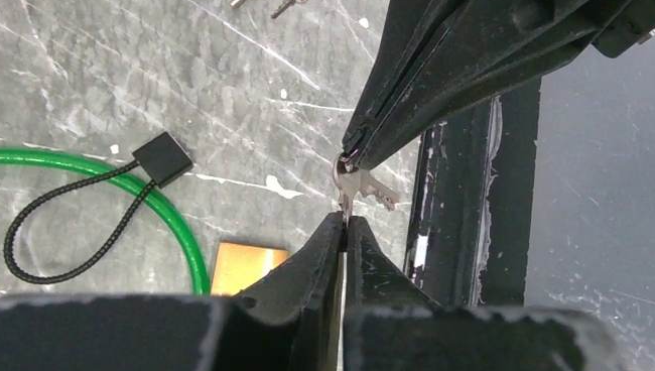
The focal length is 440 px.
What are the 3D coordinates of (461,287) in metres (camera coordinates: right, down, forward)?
(0.126, 0.096, 0.402)

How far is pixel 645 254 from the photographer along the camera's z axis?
447mm

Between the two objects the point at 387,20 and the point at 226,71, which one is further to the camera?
the point at 226,71

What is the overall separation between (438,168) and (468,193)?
0.04 metres

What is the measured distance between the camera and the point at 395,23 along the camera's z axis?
0.350ft

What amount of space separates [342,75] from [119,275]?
0.25 m

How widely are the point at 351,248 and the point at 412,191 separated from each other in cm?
30.4

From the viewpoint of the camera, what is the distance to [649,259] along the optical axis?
17.62 inches

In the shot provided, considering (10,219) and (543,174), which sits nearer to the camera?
(10,219)

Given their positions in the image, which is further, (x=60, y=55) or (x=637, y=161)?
(x=637, y=161)

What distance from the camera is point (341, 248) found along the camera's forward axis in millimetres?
117

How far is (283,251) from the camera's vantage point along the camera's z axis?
365mm

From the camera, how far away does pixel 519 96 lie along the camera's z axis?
0.43 meters

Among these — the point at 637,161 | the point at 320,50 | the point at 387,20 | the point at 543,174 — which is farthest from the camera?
the point at 637,161

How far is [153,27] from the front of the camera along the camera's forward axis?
37.2cm

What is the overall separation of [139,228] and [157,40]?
0.15 m

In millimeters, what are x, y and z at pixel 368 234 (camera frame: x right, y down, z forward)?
(11, 13, 118)

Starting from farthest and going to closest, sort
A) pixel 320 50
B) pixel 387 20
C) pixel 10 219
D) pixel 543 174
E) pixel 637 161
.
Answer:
pixel 637 161 → pixel 543 174 → pixel 320 50 → pixel 10 219 → pixel 387 20

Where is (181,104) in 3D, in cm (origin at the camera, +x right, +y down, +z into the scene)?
(-12.0, -6.8, 37.1)

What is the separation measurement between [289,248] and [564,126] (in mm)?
314

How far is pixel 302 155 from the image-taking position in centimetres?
38.7

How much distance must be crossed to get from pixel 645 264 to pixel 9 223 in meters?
0.59

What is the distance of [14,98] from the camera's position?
34.8 centimetres
